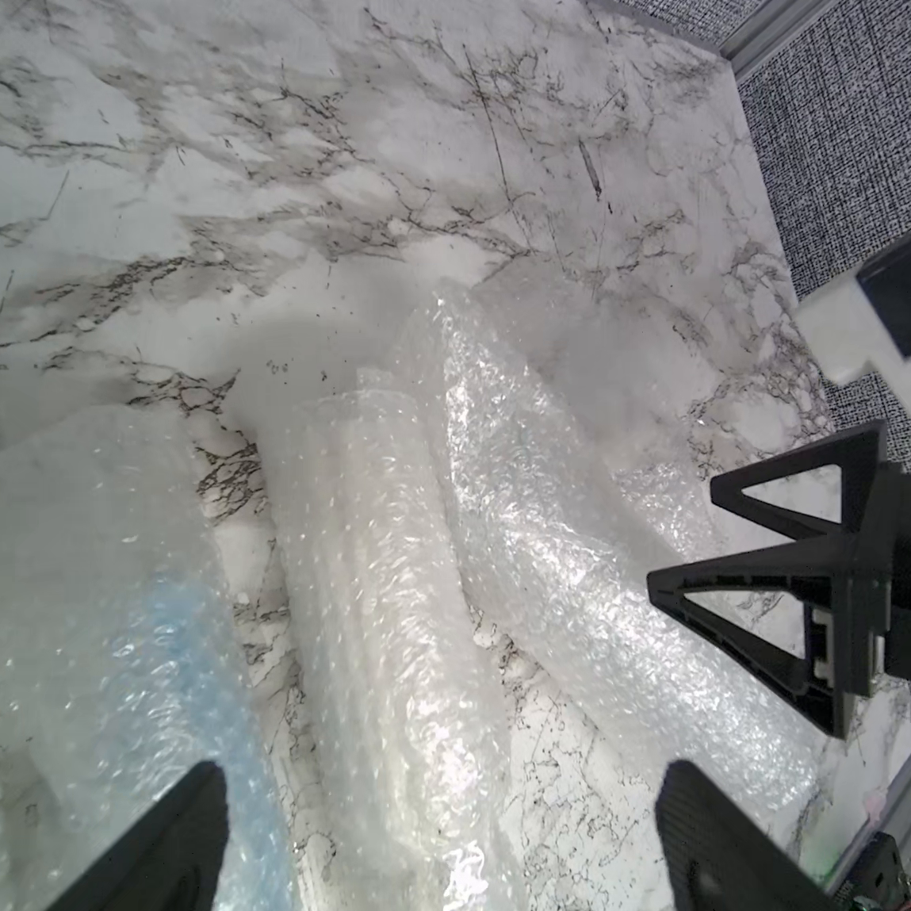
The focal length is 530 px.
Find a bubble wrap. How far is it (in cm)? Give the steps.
Location: (399, 679)
Opposite edges: (308, 696), (487, 660)
Apparent size = √((487 − 308)² + (696 − 660)²) = 183 px
Actual size ≈ 7.1 cm
Depth = focal length × actual size / apparent size = 530 × 7.1 / 183 = 20.6 cm
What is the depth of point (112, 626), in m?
0.160
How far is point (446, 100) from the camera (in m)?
0.341
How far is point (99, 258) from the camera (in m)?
0.221
